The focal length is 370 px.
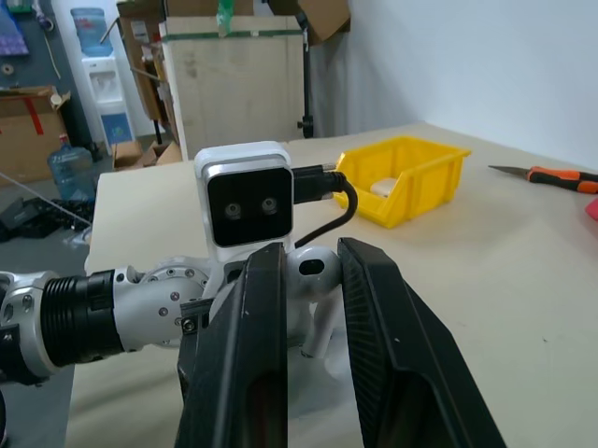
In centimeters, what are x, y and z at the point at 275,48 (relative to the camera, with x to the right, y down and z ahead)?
(-5.7, -52.3, 110.7)

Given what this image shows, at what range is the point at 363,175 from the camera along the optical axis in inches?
22.89

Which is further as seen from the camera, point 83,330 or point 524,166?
point 524,166

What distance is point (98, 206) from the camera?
0.608 meters

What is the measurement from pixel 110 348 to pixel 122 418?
2.54 inches

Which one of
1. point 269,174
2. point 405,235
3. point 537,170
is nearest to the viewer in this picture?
point 269,174

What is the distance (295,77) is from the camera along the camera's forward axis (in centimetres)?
117.2

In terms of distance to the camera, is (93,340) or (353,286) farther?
(93,340)

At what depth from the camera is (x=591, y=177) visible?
0.556m

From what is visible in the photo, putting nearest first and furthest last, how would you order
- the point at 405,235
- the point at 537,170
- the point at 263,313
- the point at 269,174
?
the point at 263,313
the point at 269,174
the point at 405,235
the point at 537,170

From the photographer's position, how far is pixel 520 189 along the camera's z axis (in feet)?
1.879

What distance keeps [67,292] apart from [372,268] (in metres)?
0.221

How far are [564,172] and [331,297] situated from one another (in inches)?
25.41

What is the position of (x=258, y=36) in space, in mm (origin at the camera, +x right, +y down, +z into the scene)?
(-104, -539, 1072)

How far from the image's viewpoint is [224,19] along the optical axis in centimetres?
100.3

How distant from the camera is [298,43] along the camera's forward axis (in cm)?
113.2

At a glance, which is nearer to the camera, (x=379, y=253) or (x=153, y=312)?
(x=379, y=253)

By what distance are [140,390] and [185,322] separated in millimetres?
148

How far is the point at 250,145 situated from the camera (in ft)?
0.612

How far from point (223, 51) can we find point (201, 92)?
0.132 metres

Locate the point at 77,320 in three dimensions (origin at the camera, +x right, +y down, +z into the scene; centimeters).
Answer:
(-13.2, 6.1, 22.2)

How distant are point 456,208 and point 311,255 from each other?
19.18 inches

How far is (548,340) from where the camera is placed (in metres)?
0.303
